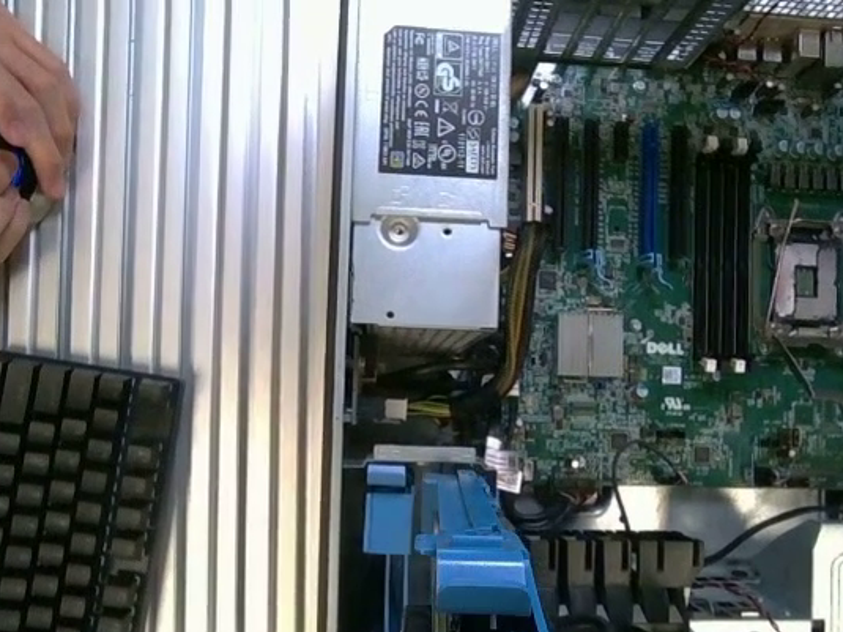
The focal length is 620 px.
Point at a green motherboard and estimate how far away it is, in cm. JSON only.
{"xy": [711, 284], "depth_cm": 41.5}
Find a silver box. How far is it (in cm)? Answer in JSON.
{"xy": [427, 175], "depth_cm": 25.9}
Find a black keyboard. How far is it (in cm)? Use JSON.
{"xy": [51, 552], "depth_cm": 36.9}
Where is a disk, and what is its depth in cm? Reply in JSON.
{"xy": [475, 591], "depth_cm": 10.6}
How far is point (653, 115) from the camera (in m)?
0.417
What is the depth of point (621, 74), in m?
0.417
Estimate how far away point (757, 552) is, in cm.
38.3
